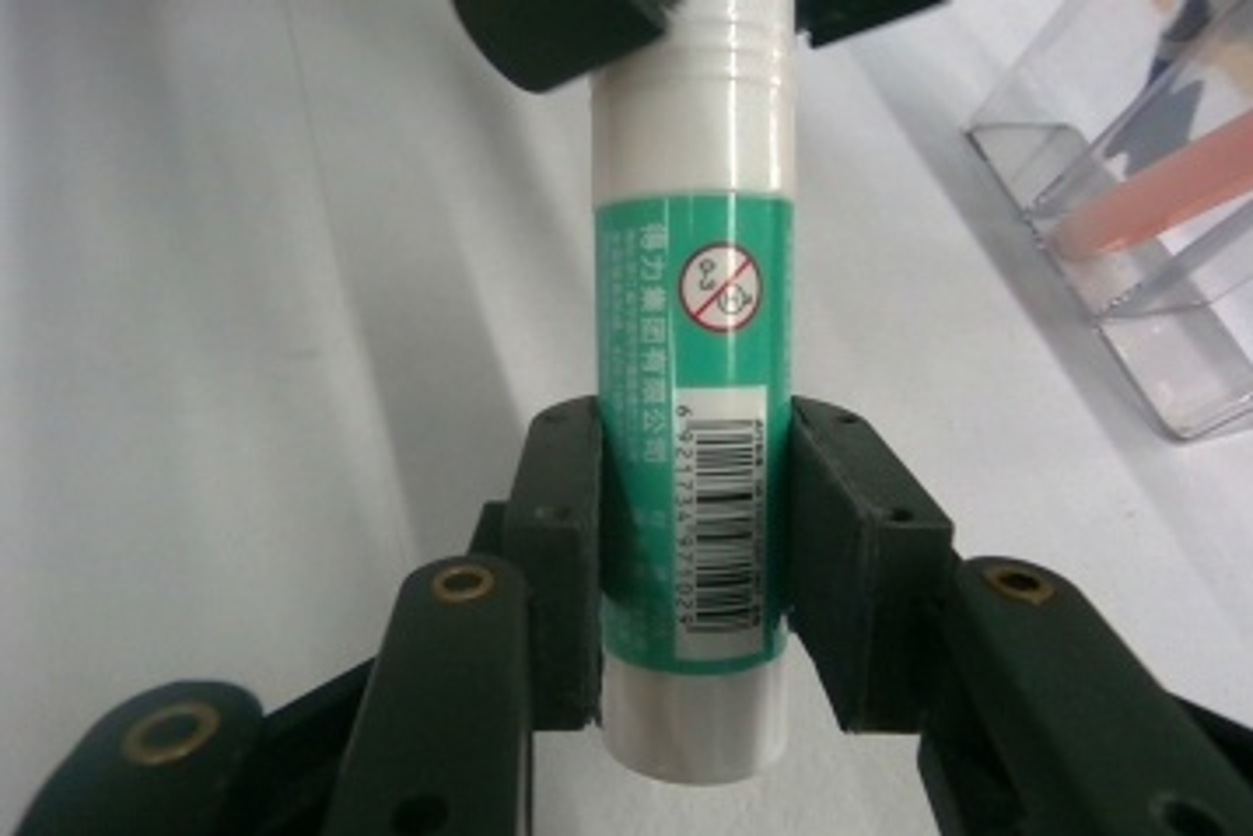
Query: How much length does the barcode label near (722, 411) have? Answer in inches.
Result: Around 1.2 inches long.
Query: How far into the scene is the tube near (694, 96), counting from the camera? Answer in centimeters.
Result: Maybe 7.9 centimeters.
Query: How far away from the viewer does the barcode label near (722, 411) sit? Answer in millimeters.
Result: The depth is 83 millimeters.
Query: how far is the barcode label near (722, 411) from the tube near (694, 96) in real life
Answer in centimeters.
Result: Estimated: 3.3 centimeters.
